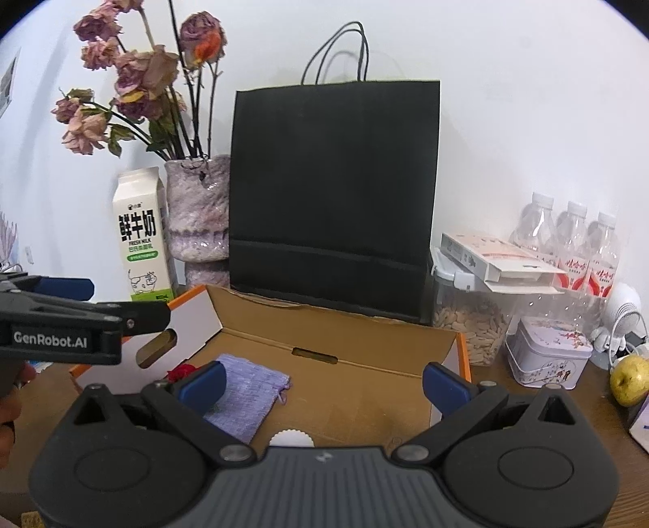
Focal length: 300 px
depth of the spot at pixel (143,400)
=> 75 millimeters
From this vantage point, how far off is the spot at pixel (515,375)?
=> 318 millimeters
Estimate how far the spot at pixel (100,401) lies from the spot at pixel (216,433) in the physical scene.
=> 39 millimeters
